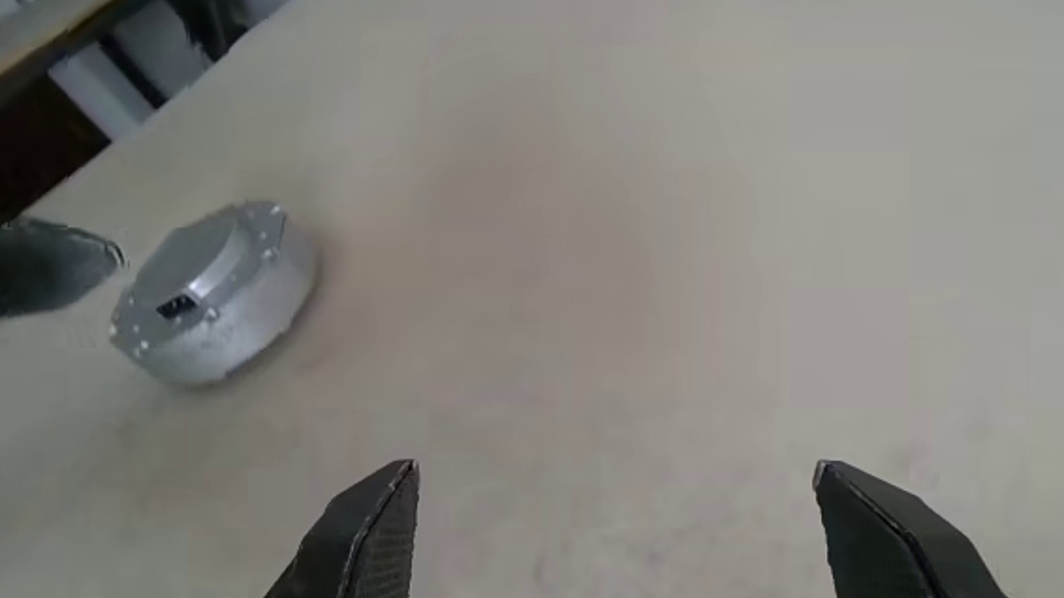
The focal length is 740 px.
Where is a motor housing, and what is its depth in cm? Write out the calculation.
Pixel: (211, 294)
Opposite edges: (143, 366), (291, 219)
Apparent size = sqrt((291 - 143)^2 + (366 - 219)^2) = 209 px
True size: about 8.4 cm
Depth = focal length * true size / apparent size = 740 * 8.4 / 209 = 29.7 cm
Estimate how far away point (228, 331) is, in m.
0.291
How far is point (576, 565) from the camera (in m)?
0.187
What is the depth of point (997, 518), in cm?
15.0
